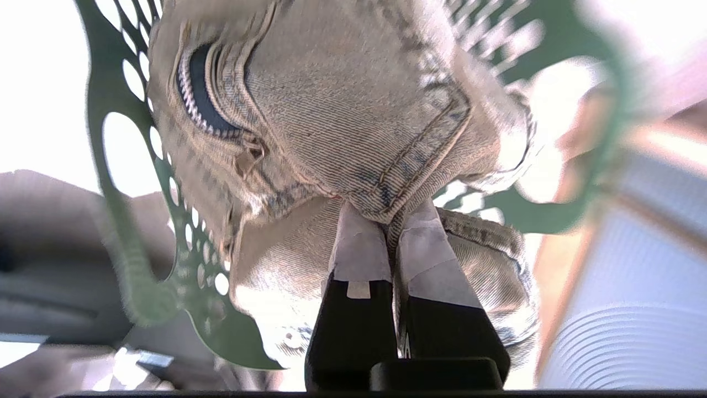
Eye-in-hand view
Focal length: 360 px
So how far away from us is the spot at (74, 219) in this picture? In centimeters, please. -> 53.8cm
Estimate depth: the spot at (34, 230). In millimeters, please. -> 522mm
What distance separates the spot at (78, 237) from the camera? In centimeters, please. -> 54.3cm
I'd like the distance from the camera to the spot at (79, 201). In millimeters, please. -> 535mm
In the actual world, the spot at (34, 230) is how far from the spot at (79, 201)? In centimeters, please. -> 7.2cm
